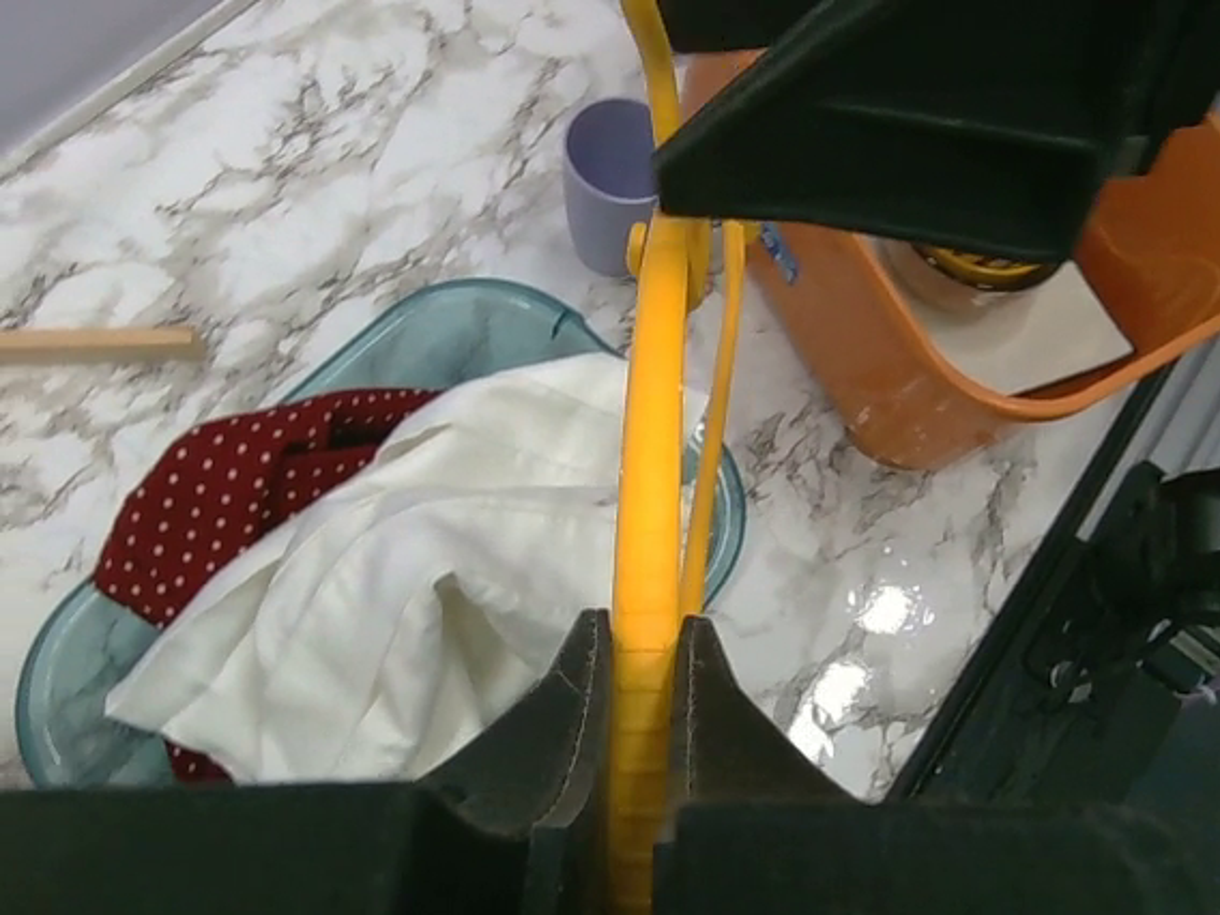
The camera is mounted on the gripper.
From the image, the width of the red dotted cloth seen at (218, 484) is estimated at 5.6cm.
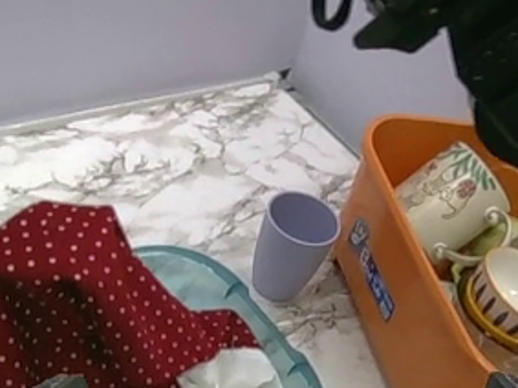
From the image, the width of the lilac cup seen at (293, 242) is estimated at 7.3cm.
